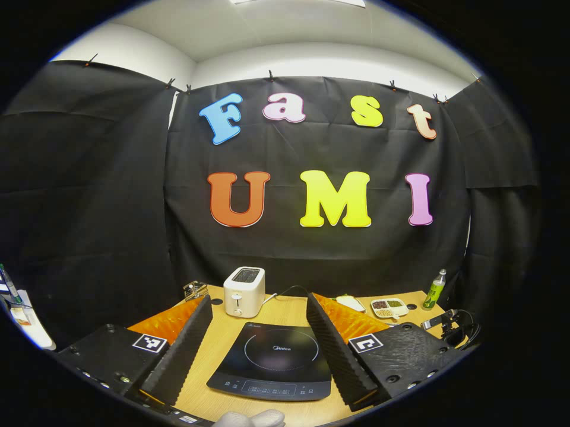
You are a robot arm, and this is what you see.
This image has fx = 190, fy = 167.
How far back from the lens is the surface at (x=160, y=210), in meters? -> 0.809 meters
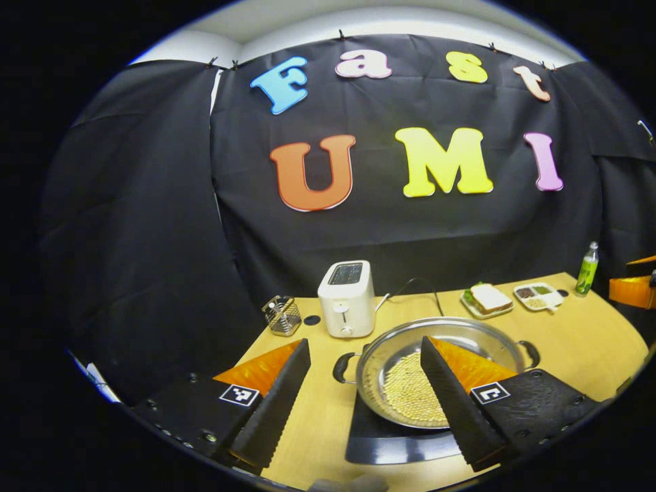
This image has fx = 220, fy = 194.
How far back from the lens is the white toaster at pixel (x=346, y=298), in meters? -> 0.467 meters
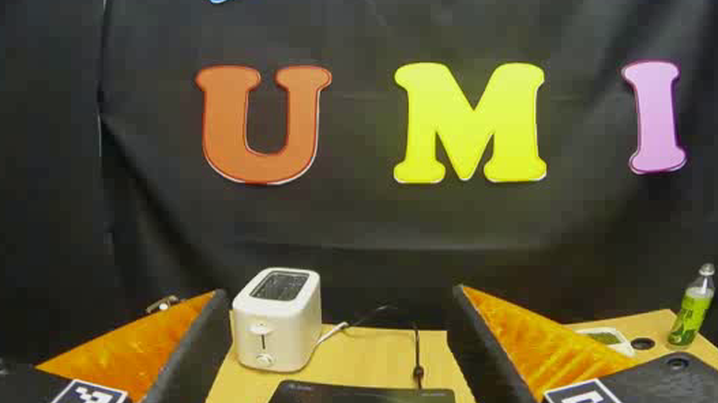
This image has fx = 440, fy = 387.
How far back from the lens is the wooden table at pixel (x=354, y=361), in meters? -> 0.758 meters
